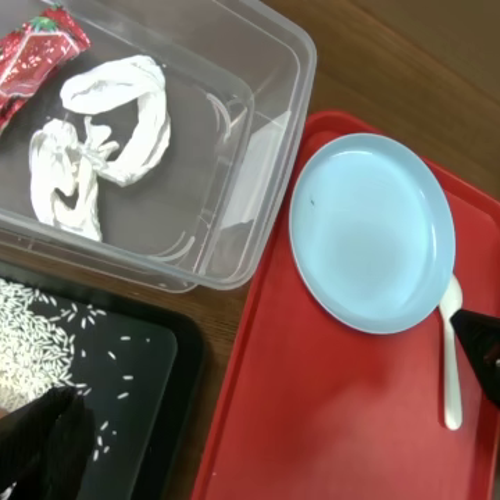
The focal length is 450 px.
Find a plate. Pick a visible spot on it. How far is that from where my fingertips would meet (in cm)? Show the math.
Where the fingertips would meet: at (301, 411), depth: about 9.5 cm
Plate: at (371, 222), depth: about 42.8 cm
Ahead = object depth - fingertip depth = 42.8 - 9.5 = 33.3 cm
Right of the fingertips: about 6.3 cm
Down from the fingertips: about -6.1 cm
Distance = sqrt(ahead^2 + right^2 + down^2) = sqrt(33.3^2 + 6.3^2 + (-6.1)^2) = 34.4 cm
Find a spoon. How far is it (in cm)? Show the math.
Pixel: (449, 297)
Edges: (450, 279), (450, 429)
Span in the image = 429 - 279 = 150 px
Physical span: about 14.8 cm
Depth = focal length * physical span / span in the image = 450 * 14.8 / 150 = 44.4 cm
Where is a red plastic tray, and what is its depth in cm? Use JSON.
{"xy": [328, 431], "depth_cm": 38.1}
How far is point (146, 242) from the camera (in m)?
0.33
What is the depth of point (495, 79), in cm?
52.0
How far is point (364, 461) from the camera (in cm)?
39.2
